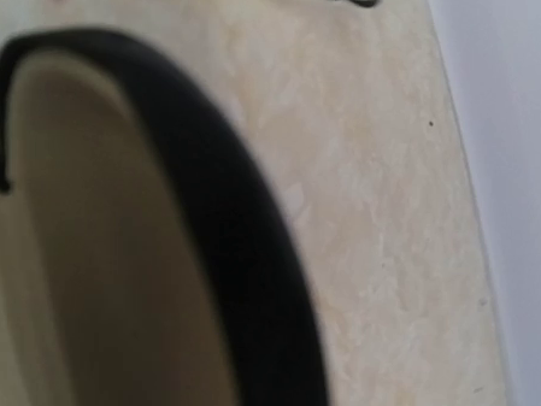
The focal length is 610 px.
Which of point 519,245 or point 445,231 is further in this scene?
point 519,245

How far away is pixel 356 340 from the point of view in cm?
35.2

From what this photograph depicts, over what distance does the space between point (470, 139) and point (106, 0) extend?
361 millimetres

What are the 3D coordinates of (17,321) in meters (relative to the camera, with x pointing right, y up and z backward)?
(-0.058, -0.027, -0.134)

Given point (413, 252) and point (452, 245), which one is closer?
point (413, 252)

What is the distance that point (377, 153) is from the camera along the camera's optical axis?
37.1 cm

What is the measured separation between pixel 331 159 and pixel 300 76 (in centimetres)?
5.0

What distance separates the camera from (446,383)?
452 millimetres

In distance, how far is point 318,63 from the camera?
0.326m

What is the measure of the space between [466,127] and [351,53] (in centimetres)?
19.0

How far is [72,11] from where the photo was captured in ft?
0.703

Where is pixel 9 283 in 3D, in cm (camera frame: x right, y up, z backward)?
(-6.0, -1.8, -13.4)

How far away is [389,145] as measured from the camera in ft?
1.255

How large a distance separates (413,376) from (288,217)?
17.9 centimetres

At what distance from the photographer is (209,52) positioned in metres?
0.266

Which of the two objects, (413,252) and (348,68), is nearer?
(348,68)

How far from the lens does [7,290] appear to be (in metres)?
0.134

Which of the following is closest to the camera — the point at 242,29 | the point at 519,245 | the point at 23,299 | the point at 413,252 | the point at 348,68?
the point at 23,299

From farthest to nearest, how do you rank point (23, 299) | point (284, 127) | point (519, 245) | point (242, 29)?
1. point (519, 245)
2. point (284, 127)
3. point (242, 29)
4. point (23, 299)

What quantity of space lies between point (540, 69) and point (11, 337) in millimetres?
423

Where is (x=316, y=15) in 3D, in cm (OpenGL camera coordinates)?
(2.5, 10.2, -32.6)

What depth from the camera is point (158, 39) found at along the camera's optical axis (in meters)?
0.244

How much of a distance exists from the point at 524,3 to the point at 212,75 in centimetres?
27.5
